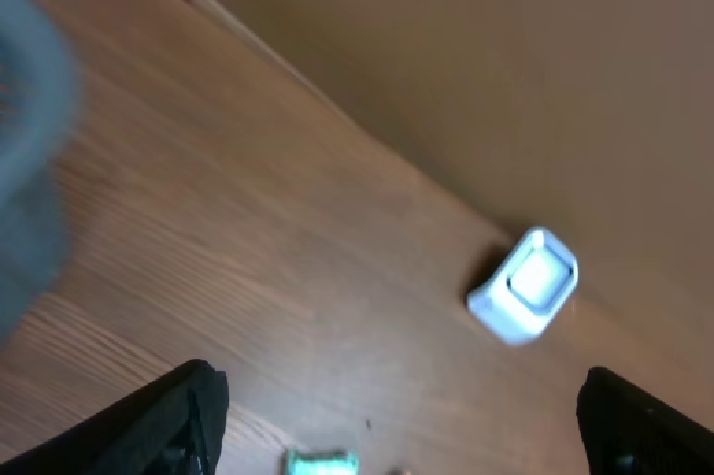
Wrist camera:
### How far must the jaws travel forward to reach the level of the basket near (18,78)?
0.152 m forward.

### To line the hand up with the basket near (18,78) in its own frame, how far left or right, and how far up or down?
0.184 m left, then 0.044 m up.

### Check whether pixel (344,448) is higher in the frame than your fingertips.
No.

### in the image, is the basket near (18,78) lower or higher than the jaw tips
Higher.

